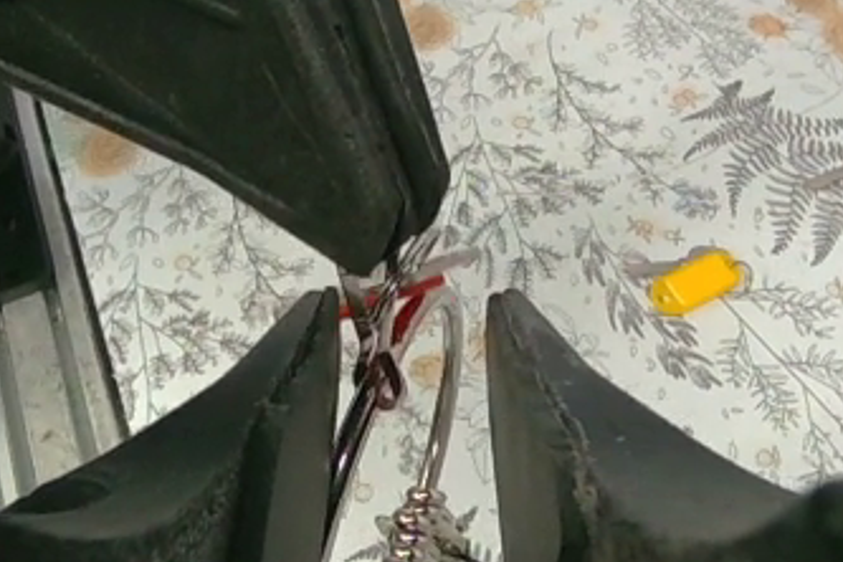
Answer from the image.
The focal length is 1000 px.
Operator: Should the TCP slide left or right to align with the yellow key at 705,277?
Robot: It's right for the yellow key at 705,277.
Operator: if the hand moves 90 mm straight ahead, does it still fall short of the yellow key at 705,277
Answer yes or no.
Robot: yes
